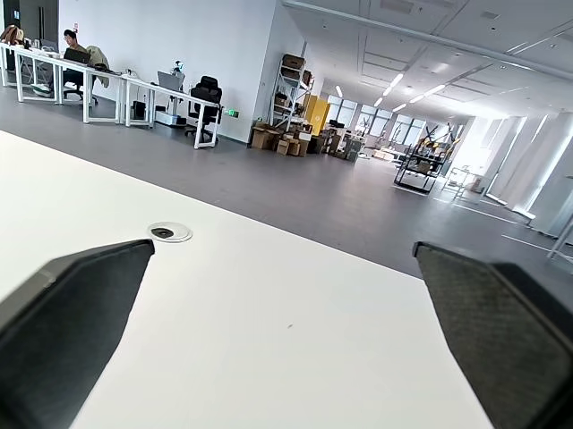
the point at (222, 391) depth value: 19.4 cm
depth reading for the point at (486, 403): 6.2 cm
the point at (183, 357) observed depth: 20.9 cm
